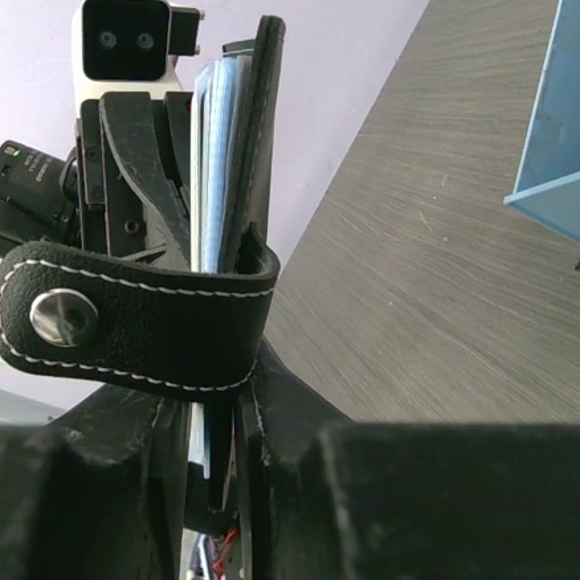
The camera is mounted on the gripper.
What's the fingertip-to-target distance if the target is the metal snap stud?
7.1 centimeters in a straight line.
